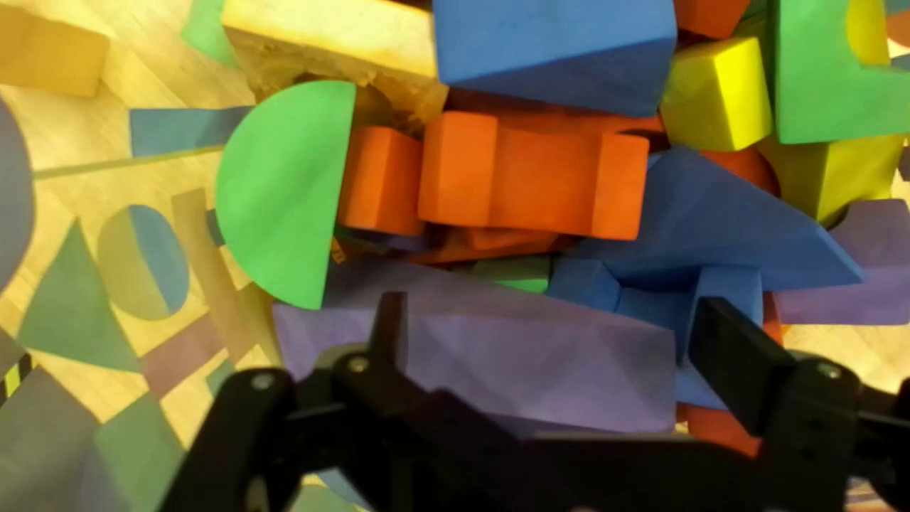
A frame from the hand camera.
Would the right arm have the shorter reach to the blue wedge, if arms stood at the photo's left and right edges? Format: JSON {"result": "yes"}
If a hand at the photo's centre retreats from the blue wedge, does it go left or right? Format: JSON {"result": "left"}
If the small yellow block located at (x=719, y=92) were nudged slightly to the right in the image, would the gap between it and the green semicircular block located at (x=284, y=191) in the photo shrink? Format: JSON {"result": "no"}
Is a leftward move in the image the correct choice for getting from the blue block located at (x=554, y=56) to the small yellow block located at (x=719, y=92)? Format: JSON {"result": "no"}
Horizontally speaking, is the orange notched block located at (x=541, y=185) between the green semicircular block located at (x=284, y=191) and the right edge of the image? Format: JSON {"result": "yes"}
Scanning this photo from bottom to top, which do you reach first, the blue wedge or the long purple block located at (x=541, y=363)? Format: JSON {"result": "the long purple block"}
